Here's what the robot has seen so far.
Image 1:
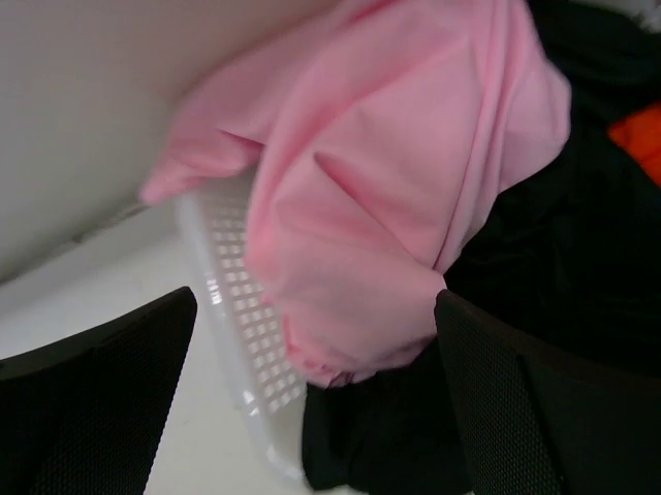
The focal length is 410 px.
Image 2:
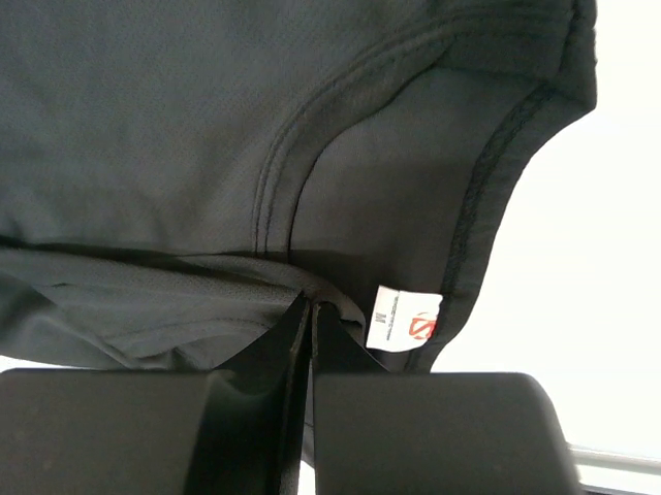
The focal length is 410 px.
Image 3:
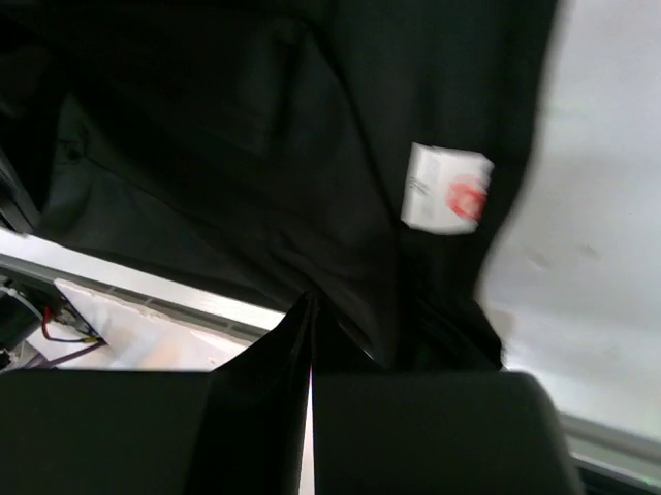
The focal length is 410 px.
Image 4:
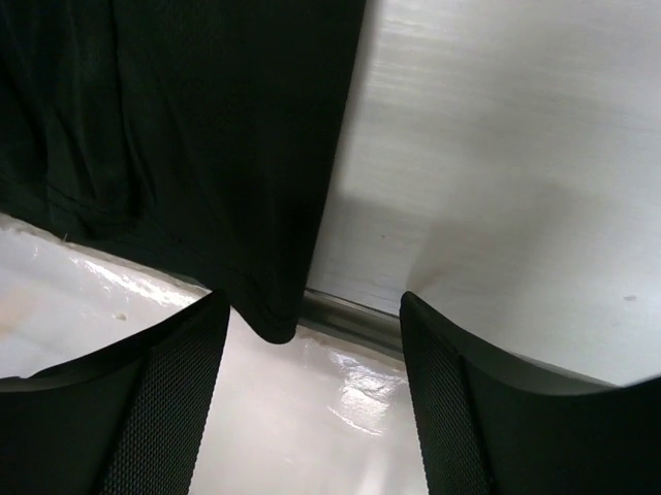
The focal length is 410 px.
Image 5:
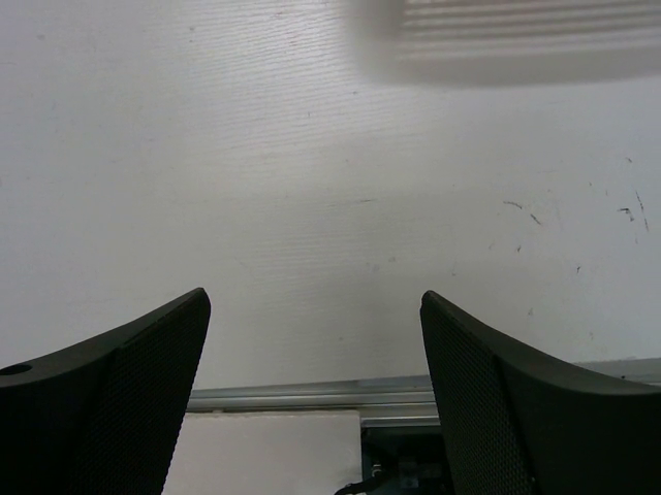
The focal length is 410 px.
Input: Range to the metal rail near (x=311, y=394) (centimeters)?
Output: Around 36.6 centimeters
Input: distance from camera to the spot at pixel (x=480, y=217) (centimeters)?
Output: Around 31.5 centimeters
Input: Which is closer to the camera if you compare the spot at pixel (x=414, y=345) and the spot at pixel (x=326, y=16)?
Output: The spot at pixel (x=326, y=16)
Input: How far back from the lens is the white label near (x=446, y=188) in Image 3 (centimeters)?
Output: Around 14.1 centimeters
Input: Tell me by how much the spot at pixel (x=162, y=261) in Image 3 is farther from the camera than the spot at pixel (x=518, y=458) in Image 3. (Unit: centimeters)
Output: Around 25.3 centimeters
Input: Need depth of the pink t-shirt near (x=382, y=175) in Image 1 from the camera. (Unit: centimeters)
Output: Around 21.4 centimeters
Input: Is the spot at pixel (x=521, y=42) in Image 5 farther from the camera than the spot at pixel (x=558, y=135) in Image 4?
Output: Yes
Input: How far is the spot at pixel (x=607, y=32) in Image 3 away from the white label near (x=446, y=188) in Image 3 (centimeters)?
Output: Around 6.0 centimeters
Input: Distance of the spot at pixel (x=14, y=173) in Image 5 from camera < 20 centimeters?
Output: No
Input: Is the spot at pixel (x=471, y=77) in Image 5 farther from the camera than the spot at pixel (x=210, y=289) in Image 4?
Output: Yes
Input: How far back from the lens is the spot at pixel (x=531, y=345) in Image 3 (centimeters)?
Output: Around 18.2 centimeters
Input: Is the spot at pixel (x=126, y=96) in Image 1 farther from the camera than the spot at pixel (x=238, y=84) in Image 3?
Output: Yes
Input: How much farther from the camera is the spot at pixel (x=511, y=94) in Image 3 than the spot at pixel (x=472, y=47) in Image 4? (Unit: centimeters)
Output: 2.5 centimeters
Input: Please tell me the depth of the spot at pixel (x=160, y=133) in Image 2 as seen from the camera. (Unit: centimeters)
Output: Around 13.9 centimeters
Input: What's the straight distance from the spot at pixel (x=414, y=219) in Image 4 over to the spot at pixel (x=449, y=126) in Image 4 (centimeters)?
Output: Around 3.1 centimeters
